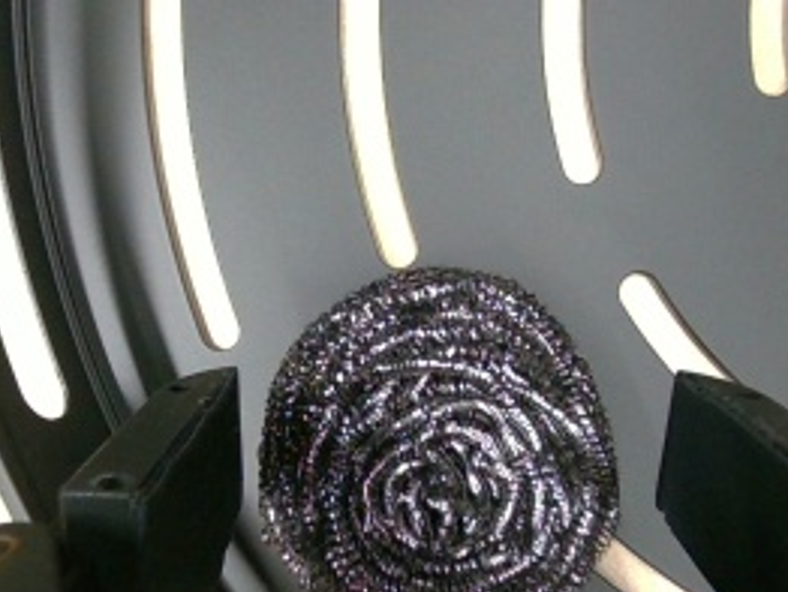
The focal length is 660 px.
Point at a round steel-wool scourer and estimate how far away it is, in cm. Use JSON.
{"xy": [440, 476], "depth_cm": 9.8}
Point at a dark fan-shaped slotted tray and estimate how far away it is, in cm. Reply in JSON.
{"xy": [714, 136], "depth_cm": 13.1}
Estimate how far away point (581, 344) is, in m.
0.135
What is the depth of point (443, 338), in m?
0.099
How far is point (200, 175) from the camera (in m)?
0.135
